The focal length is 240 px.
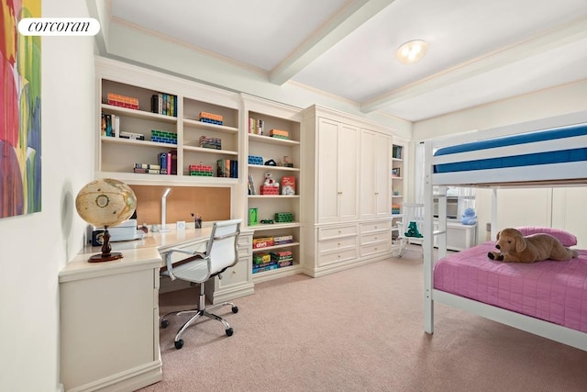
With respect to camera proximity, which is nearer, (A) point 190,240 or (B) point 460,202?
(A) point 190,240

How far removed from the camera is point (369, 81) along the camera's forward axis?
3.54 m

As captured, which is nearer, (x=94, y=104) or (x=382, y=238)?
(x=94, y=104)

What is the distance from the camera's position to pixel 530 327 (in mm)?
1462

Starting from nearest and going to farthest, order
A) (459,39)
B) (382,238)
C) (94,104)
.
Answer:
1. (94,104)
2. (459,39)
3. (382,238)

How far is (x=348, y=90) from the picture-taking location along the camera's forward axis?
385cm

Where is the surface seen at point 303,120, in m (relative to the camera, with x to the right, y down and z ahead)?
(0.14, -1.09, 3.50)

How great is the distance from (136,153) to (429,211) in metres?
2.88

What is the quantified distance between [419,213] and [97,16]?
5391mm

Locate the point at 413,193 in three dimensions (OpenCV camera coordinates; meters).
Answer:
(2.70, -0.06, 5.44)

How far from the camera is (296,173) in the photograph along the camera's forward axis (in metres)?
3.67

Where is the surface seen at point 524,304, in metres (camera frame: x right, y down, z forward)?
(1.43, 0.67, 1.49)

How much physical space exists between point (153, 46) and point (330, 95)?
254 centimetres

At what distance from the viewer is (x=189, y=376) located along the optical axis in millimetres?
1480

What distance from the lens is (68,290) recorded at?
1.23 metres

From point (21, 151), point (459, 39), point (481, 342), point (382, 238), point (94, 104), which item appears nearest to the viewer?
point (21, 151)

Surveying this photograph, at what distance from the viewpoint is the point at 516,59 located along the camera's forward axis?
2729 mm

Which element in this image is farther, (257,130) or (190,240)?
(257,130)

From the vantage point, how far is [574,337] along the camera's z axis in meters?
1.32

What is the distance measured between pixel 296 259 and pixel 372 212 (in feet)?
4.92

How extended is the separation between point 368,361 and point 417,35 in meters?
3.03

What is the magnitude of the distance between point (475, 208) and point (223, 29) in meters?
5.03

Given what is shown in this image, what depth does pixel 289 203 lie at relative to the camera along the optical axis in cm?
372
